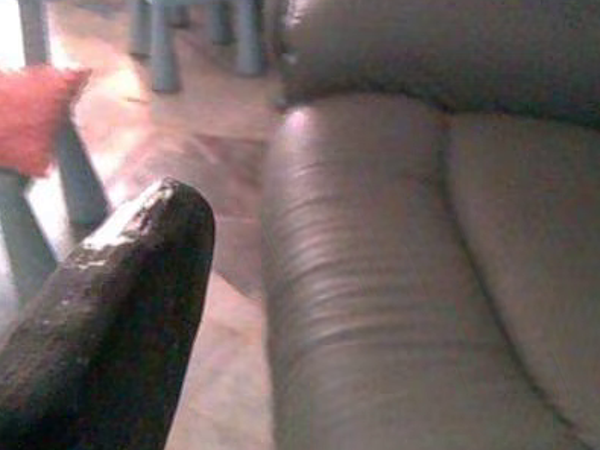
> Estimate the camera's range to the surface at (x=125, y=260). (in cm) Number only.
7.5
> distance the surface at (x=140, y=282) and the surface at (x=350, y=332)
(in cm) Number only.
51.8
> Distance of the surface at (x=350, y=332) from the lens in cm? Number only.
58.0
> At what distance from the camera does the surface at (x=239, y=389) appear in cm? Number only.
106.4
> Camera-to-surface at (x=488, y=253) range in cm? Number only.
69.1
> Quick check: how far is the surface at (x=547, y=332) from the surface at (x=125, y=260) in cm? Number only.
60.0
> Is it the surface at (x=140, y=282) or the surface at (x=547, y=332) that's farther from the camera?
surface at (x=547, y=332)
